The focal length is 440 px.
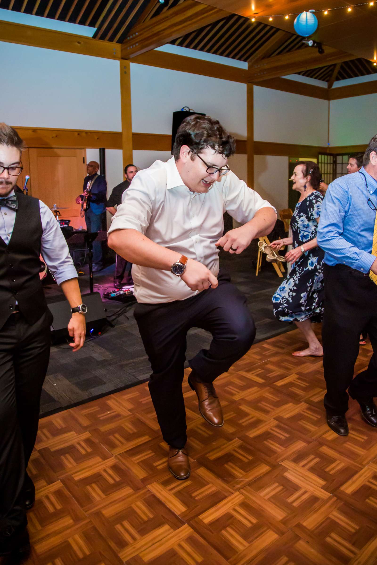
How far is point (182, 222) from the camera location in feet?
5.96

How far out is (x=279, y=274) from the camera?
689cm

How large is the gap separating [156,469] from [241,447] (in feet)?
1.50

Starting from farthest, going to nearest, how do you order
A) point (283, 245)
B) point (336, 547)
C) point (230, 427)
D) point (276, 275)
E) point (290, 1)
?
1. point (276, 275)
2. point (290, 1)
3. point (283, 245)
4. point (230, 427)
5. point (336, 547)

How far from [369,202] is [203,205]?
822mm

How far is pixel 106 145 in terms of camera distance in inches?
311

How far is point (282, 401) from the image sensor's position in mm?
2766

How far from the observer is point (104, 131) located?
7.82m

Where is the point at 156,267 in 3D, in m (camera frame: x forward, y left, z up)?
(1.54, 0.11, 0.05)

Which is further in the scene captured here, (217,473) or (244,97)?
(244,97)

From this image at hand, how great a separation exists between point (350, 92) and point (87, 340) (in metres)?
10.9

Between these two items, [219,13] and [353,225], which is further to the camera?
[219,13]

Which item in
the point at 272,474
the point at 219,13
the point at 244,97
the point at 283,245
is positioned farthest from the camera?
the point at 244,97

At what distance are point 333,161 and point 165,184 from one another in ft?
39.9

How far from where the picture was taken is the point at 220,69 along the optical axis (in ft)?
31.0

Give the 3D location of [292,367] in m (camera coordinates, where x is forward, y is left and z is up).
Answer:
(3.30, -0.78, -0.63)

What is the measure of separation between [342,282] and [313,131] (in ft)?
36.1

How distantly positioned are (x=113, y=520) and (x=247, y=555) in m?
0.55

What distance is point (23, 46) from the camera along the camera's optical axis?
21.9 feet

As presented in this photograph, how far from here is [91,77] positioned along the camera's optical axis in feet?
24.5

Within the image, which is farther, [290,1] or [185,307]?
[290,1]

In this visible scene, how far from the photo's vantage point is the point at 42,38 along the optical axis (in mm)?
6836

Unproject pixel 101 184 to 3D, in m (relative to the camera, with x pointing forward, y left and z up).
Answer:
(7.31, 1.45, 1.63)
